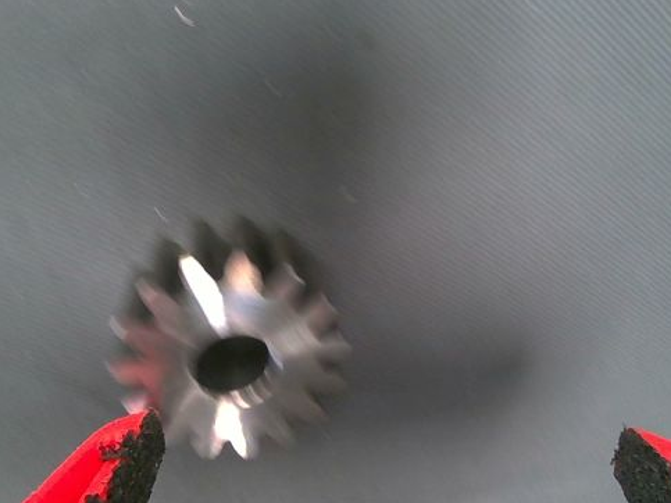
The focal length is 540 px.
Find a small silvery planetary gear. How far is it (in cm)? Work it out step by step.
Pixel: (235, 348)
Opposite edges: (157, 252), (287, 443)
Apparent size = sqrt((287 - 157)^2 + (443 - 252)^2) = 231 px
Physical size: about 4.7 cm
Depth = focal length * physical size / apparent size = 540 * 4.7 / 231 = 11.0 cm
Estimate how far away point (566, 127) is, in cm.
11.6
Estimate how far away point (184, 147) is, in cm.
10.1
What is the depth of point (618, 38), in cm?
10.9
